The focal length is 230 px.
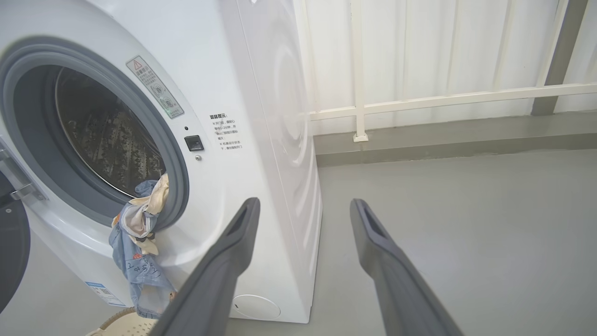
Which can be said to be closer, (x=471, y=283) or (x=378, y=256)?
(x=378, y=256)

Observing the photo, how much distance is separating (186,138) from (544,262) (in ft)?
2.760

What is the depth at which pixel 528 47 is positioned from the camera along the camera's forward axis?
2.970 ft

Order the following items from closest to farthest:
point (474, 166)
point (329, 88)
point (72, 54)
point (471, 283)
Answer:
point (72, 54) < point (471, 283) < point (474, 166) < point (329, 88)

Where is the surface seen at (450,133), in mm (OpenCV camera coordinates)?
(741, -256, 1084)

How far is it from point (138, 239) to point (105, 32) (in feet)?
1.056

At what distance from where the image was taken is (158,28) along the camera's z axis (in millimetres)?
230

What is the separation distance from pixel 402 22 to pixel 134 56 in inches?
42.48

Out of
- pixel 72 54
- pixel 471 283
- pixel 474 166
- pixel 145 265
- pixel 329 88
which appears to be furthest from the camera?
pixel 329 88

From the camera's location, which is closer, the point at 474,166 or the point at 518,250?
the point at 518,250

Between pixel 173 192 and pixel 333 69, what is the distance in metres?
0.987

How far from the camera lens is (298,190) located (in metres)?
0.485

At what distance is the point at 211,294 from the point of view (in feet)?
0.205

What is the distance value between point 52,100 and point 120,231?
27.2cm

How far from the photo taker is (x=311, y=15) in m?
0.983

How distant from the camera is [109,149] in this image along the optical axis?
0.626 meters

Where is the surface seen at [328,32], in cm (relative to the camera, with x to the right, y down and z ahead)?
(14.2, -68.6, 100.8)

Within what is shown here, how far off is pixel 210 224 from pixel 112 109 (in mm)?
533

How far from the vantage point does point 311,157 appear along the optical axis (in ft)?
2.272

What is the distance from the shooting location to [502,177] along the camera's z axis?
2.774 ft

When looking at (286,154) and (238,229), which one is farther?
(286,154)

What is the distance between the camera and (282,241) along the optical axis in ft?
1.223

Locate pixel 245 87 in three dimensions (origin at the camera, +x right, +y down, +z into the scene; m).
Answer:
(-0.059, -0.115, 0.265)
